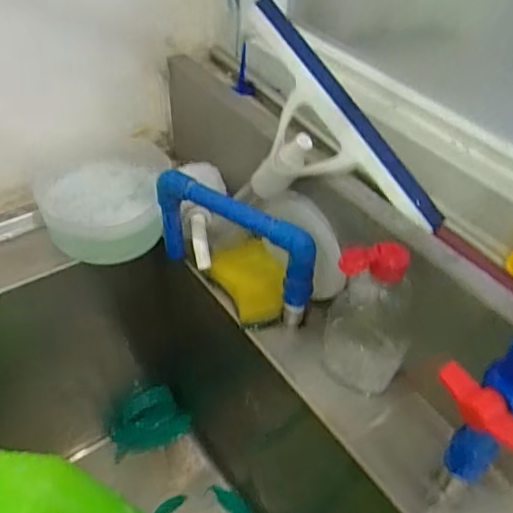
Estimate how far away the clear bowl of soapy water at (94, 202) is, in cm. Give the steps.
Endpoints: (36, 201), (158, 202)
Physical size ≈ 13.9 cm
Apparent size = √((158 - 36)² + (202 - 201)²) = 122 px
Focal length ≈ 550 px
Distance from the camera = focal length · physical size / apparent size = 550 · 13.9 / 122 = 62.7 cm
